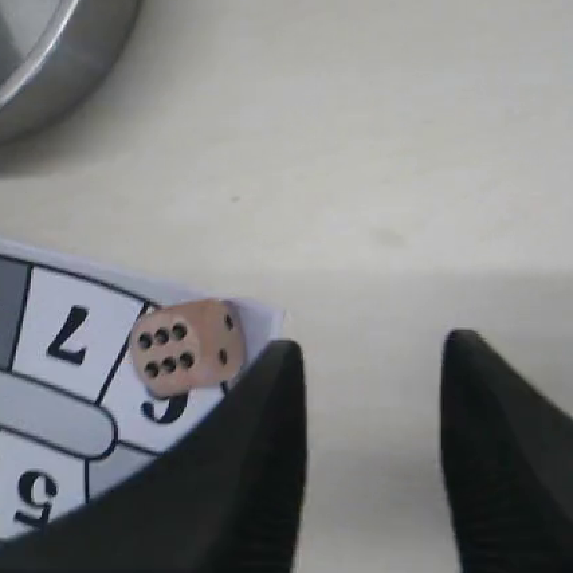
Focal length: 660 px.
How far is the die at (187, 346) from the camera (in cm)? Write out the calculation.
True span ≈ 3.8 cm
Opposite edges: (131, 361), (242, 333)
Span in the image = √((242 − 131)² + (361 − 333)²) = 114 px
Depth = focal length × true span ÷ span in the image = 660 × 3.8 ÷ 114 = 22.0 cm
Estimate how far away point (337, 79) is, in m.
0.239
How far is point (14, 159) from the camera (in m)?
0.276
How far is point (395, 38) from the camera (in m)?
0.234
